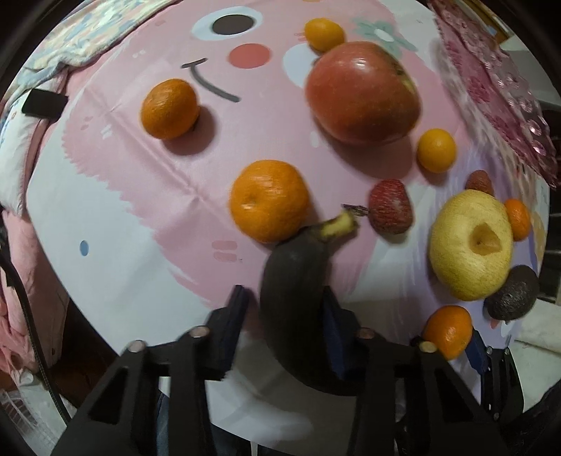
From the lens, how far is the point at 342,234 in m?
0.11

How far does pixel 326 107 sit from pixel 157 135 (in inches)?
3.79

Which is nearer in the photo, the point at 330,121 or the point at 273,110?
the point at 330,121

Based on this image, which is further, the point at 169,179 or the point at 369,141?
the point at 169,179

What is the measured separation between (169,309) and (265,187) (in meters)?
0.10

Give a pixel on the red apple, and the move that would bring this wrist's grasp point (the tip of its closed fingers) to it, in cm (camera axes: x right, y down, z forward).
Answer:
[363,93], offset (3.8, -10.0, -5.4)

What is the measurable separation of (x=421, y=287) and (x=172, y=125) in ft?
0.64

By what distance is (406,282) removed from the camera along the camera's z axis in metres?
0.13

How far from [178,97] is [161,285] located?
11.4 centimetres

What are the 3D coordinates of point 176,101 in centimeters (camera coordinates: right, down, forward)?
(-5.7, -7.5, 9.1)

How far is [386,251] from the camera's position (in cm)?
12.8

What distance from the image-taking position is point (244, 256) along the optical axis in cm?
12.4

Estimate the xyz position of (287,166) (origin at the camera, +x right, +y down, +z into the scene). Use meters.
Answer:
(0.004, -0.033, 0.096)

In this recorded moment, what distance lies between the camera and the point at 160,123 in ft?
0.31

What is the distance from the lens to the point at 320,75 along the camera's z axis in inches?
3.34

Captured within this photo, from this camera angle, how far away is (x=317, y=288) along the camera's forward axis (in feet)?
0.33

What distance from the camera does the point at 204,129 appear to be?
0.12 metres
